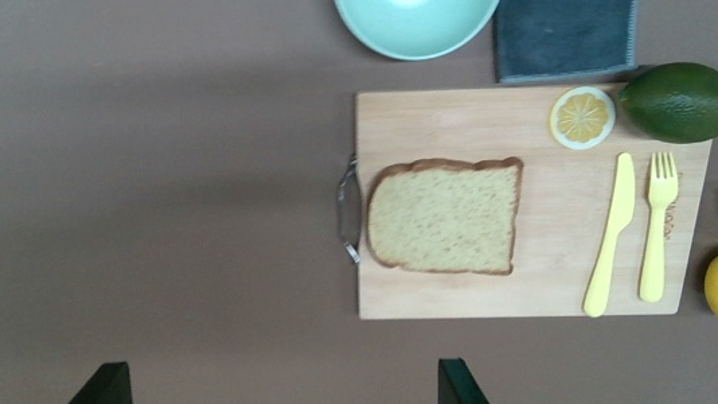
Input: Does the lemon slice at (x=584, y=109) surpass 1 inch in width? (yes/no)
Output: Yes
